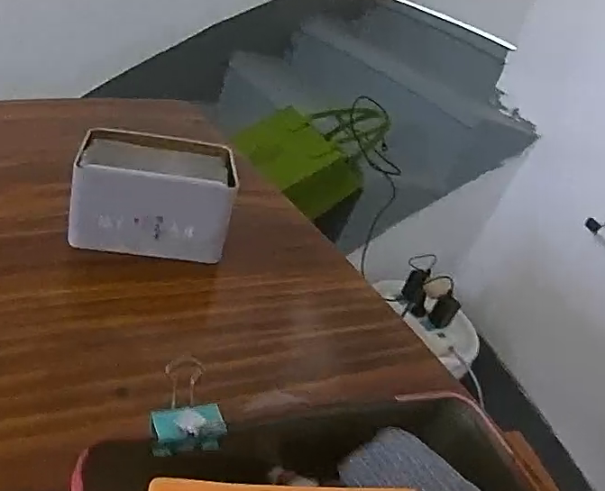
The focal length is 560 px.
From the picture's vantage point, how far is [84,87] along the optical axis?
1679 millimetres

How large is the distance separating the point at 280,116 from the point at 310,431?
1150mm

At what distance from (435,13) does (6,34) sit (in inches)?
52.51

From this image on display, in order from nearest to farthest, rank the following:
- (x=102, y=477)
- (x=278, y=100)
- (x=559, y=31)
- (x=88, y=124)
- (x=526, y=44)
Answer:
(x=102, y=477) < (x=88, y=124) < (x=559, y=31) < (x=526, y=44) < (x=278, y=100)

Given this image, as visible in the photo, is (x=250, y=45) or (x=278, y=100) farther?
(x=250, y=45)

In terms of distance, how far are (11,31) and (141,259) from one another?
4.946 ft

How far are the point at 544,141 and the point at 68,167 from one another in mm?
1149

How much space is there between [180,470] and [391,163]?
1177mm

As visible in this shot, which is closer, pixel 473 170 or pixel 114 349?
pixel 114 349

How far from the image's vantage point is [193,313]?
13.07 inches

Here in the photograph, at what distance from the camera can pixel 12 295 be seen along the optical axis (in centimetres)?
29.6

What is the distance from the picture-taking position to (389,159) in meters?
1.304

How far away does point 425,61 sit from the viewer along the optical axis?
5.523 feet

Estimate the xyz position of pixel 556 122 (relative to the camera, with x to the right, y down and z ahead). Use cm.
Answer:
(60.8, -32.5, 123.2)

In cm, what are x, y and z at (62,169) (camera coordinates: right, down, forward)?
(-20.3, -7.3, 44.5)

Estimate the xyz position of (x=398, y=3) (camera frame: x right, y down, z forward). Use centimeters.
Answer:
(34.0, -88.5, 184.4)

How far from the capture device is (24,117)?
0.524 metres

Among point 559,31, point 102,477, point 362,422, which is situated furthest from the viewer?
point 559,31

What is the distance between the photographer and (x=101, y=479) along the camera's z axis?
0.510 ft

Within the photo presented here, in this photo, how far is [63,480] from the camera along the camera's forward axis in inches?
8.12

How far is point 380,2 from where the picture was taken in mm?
1900

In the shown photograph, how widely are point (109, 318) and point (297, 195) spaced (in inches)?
33.19

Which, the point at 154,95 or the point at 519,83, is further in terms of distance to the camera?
the point at 154,95
